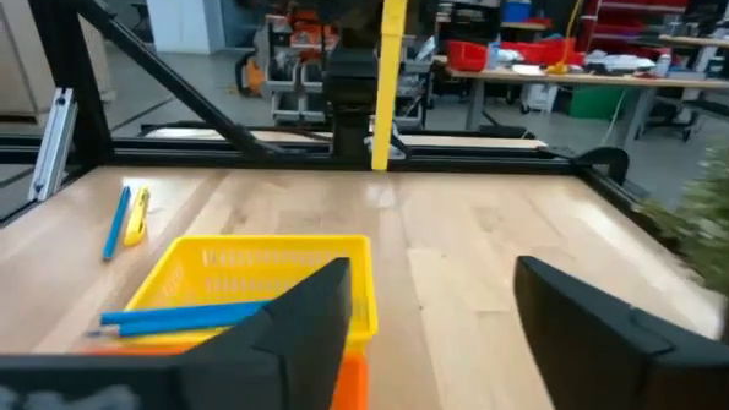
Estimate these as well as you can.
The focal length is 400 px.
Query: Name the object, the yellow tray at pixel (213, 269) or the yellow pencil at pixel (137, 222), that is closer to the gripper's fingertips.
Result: The yellow tray
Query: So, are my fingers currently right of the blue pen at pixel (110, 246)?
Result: Yes
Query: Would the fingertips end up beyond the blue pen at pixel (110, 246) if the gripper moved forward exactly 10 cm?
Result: No
